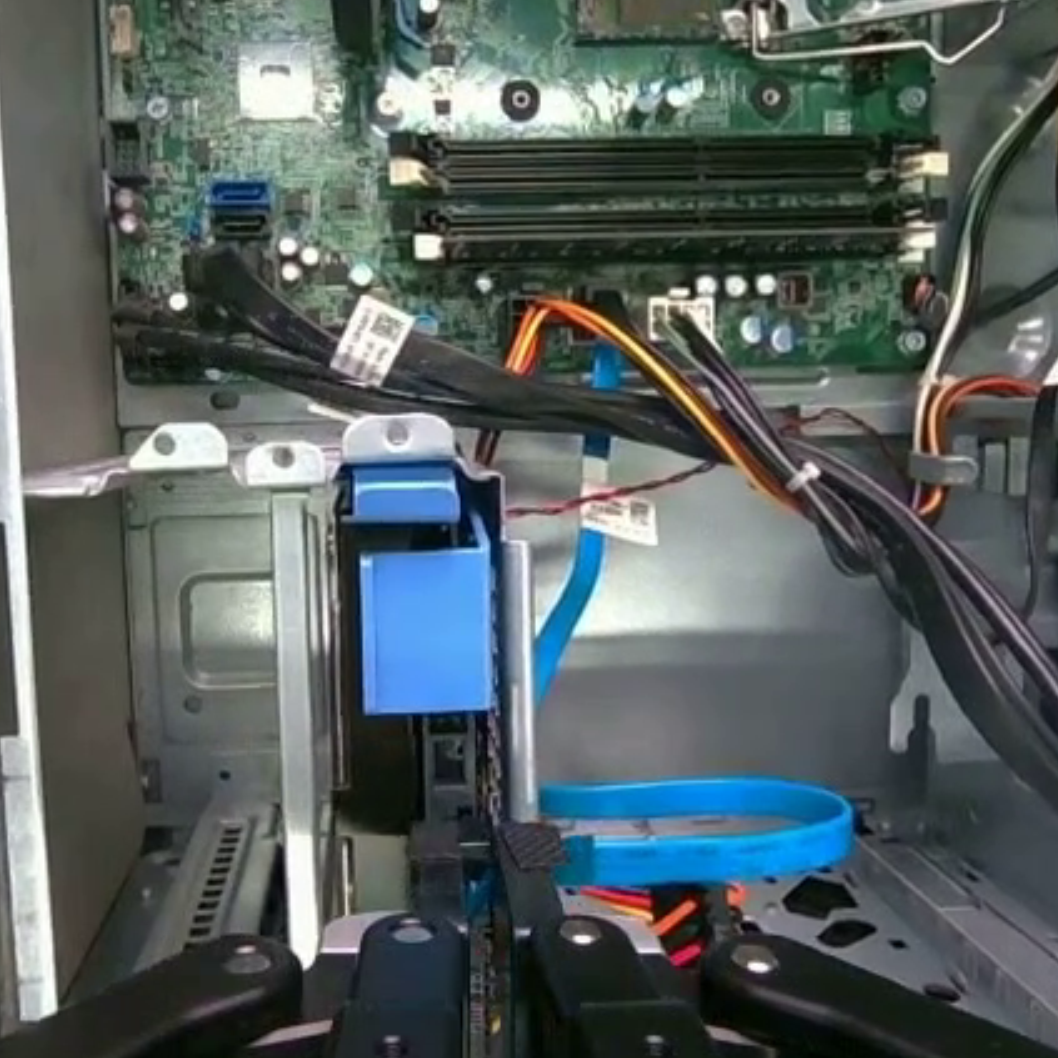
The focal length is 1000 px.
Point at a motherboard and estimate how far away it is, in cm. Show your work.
Location: (461, 98)
Opposite edges: (106, 122), (929, 122)
Size in pixels = 929 - 106 = 823 px
Real size ≈ 24.6 cm
Depth = focal length × real size / size in pixels = 1000 × 24.6 / 823 = 29.9 cm
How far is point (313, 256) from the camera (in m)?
0.290
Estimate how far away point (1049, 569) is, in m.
0.253
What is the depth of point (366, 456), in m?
0.156
